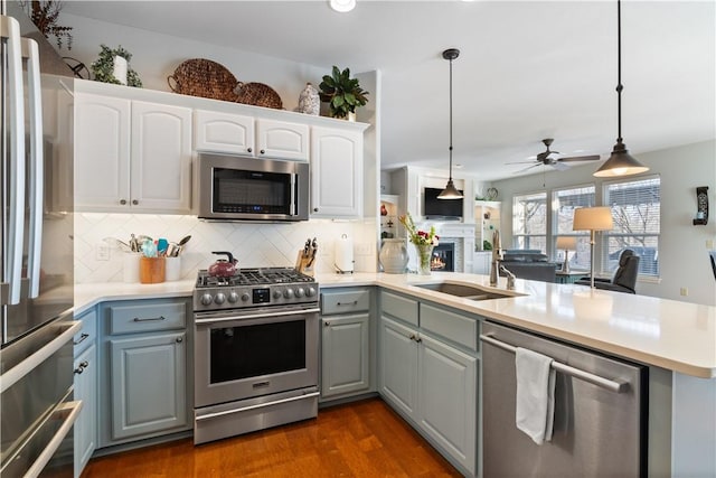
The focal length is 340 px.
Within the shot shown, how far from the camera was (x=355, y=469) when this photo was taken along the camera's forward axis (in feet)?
5.95

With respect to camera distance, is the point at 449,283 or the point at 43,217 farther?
the point at 449,283

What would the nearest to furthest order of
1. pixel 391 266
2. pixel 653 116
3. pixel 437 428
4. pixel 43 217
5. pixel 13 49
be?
pixel 13 49 → pixel 43 217 → pixel 437 428 → pixel 391 266 → pixel 653 116

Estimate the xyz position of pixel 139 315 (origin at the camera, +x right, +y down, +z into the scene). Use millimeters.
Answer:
(-1226, 427, 1919)

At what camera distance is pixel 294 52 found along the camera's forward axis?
271 centimetres

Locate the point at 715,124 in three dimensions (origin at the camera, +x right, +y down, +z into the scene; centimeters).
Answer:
(452, -144, 432)

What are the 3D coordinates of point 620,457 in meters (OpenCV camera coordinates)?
(0.79, 0.66, 1.03)

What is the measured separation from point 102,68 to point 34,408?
2026mm

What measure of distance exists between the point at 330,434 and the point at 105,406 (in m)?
1.27

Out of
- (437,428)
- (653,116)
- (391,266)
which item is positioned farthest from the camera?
(653,116)

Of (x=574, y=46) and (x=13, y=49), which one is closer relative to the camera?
(x=13, y=49)

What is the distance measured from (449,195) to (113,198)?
2.54 meters

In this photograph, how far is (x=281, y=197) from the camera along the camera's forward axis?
2.50 metres

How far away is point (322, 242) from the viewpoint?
2.99 meters

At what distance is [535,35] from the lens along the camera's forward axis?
2459 millimetres

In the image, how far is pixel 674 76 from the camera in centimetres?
308

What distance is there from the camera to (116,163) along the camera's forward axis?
2.15m

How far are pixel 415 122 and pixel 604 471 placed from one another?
163 inches

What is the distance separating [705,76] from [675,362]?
365 centimetres

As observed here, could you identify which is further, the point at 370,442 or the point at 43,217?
the point at 370,442

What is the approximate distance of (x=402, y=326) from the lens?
2193mm

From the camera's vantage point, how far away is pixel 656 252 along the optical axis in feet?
18.6

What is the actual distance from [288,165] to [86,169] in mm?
1222
